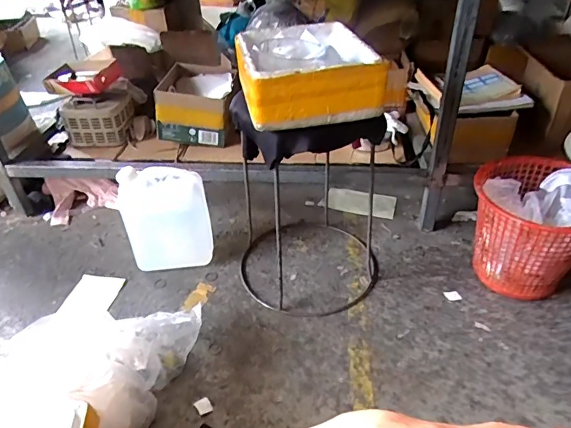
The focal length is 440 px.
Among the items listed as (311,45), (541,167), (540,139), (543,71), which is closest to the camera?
(311,45)

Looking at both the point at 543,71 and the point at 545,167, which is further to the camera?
the point at 543,71

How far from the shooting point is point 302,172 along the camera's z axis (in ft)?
3.81

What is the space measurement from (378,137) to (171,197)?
0.50 m

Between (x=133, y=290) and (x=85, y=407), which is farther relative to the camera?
(x=133, y=290)

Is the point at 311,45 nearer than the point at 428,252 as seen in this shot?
Yes

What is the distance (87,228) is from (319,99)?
0.87 metres

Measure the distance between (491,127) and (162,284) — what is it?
0.95 meters

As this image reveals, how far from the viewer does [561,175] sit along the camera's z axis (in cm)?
94.1

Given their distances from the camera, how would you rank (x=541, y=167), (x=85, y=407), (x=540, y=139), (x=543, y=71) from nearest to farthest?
(x=85, y=407)
(x=541, y=167)
(x=543, y=71)
(x=540, y=139)

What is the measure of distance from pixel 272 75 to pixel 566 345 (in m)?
0.82

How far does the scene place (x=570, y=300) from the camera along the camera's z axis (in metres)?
1.01

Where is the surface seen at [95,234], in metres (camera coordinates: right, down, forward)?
(-0.535, 0.058, 1.238)

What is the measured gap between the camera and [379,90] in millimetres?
703

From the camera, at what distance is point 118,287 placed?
1.08m

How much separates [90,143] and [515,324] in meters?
1.24

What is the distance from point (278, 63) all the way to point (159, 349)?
1.958ft

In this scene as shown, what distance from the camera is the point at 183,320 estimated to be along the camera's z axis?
90.2 centimetres

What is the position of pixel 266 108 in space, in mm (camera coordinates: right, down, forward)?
(-30, -164, 687)

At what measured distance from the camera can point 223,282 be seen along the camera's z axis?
1095 mm

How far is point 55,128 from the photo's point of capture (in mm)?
1385

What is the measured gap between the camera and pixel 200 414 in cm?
83.4

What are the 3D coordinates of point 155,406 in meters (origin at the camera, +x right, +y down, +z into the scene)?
(-0.240, 0.356, 0.814)
